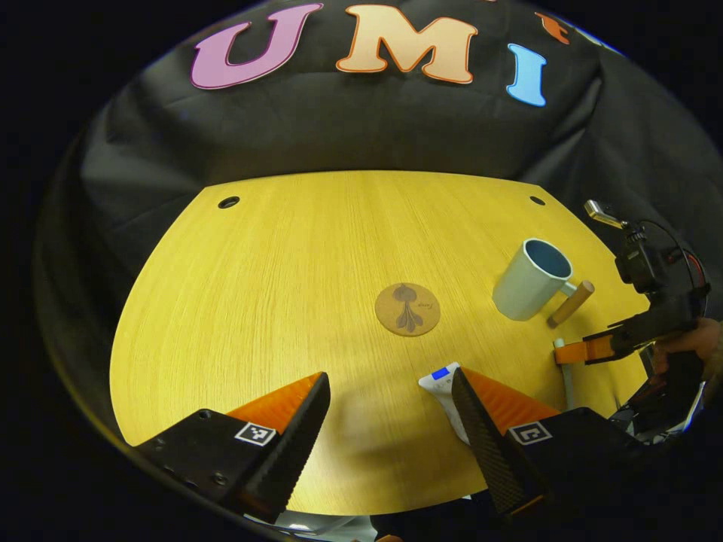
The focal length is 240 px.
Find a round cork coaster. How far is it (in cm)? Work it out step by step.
Position in the image: (407, 309)
Edge pixels: (375, 310), (440, 310)
Span in pixels = 440 - 375 = 65 px
Actual span ≈ 7.3 cm
Depth = focal length * actual span / span in pixels = 240 * 7.3 / 65 = 27.0 cm
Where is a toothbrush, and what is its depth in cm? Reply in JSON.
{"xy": [565, 373], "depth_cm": 20.3}
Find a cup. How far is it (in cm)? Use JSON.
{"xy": [532, 278], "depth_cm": 21.5}
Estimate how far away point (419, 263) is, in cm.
32.0
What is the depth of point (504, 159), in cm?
64.2
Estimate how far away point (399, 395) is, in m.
0.192
